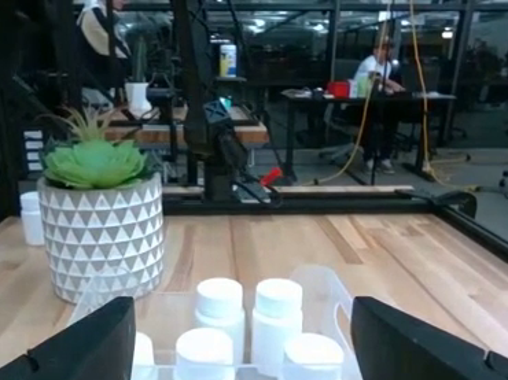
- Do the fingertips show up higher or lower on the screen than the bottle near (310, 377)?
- Higher.
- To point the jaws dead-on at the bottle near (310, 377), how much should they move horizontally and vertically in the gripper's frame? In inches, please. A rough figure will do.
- Right by 2 inches, down by 4 inches.
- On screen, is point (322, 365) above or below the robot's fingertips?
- Below.
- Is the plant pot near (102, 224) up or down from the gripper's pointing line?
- Down.
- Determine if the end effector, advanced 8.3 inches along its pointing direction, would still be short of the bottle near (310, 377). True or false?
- False.
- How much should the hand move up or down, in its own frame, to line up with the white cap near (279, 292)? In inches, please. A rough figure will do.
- Down by 4 inches.
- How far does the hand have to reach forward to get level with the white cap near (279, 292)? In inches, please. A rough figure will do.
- 8 inches.
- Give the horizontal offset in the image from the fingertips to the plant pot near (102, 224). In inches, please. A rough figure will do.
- Left by 5 inches.
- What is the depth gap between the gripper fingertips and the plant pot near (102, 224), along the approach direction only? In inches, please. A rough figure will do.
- 13 inches.
